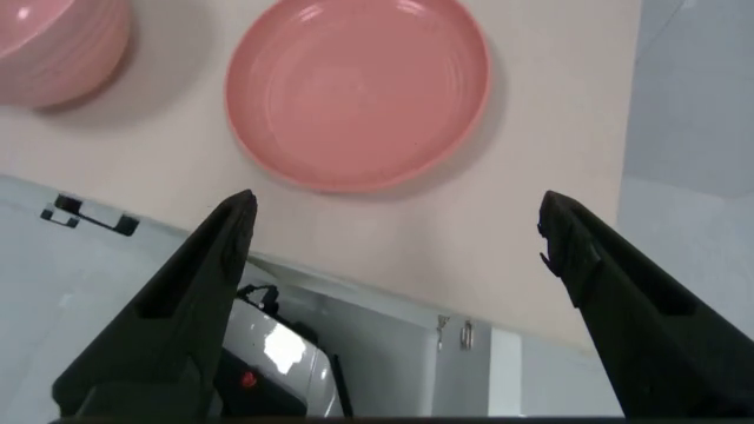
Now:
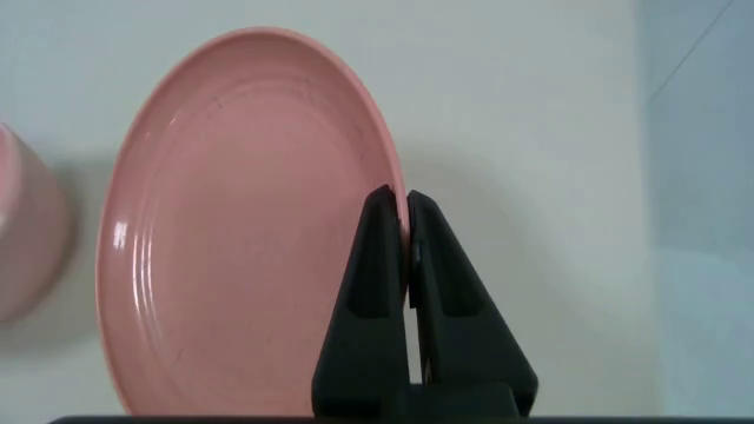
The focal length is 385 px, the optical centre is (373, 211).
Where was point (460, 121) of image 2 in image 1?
out of view
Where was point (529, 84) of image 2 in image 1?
out of view
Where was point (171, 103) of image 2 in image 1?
out of view
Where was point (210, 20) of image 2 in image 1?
out of view
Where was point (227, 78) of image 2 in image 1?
out of view
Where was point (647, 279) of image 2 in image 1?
[631, 68]
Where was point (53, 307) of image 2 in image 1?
[109, 92]
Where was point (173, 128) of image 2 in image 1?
out of view
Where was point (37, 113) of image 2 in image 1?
out of view
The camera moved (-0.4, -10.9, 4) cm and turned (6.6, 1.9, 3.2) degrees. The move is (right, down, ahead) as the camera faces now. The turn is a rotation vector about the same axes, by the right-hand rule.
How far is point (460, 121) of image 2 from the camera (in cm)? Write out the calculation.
In image 1: out of view, so can't triangulate
Depth ≈ 27.8 cm
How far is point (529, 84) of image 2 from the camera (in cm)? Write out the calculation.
In image 1: out of view, so can't triangulate
Depth ≈ 28.7 cm
